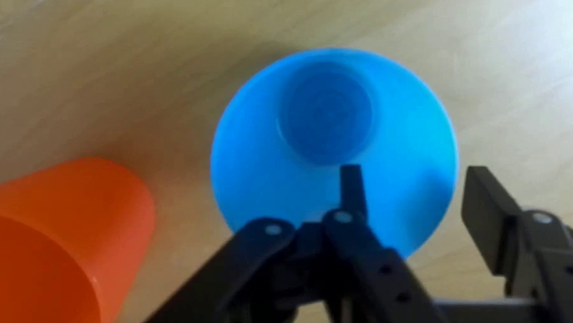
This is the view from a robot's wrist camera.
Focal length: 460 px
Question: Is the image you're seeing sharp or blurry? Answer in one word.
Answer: Blurry

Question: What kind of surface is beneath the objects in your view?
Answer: They are on a light brown surface that looks like wood.

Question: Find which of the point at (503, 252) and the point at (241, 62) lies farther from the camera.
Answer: point at (241, 62)

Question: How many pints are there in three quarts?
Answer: There are six pints in three quarts.

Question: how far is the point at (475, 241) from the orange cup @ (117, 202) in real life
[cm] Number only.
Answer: 14.5

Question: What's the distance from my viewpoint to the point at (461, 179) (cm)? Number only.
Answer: 23.0

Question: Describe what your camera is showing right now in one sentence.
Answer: A blue cup is seen from above with a dark gripper in front of it, and part of an orange cup lying on its side is visible at the left on a light brown surface.

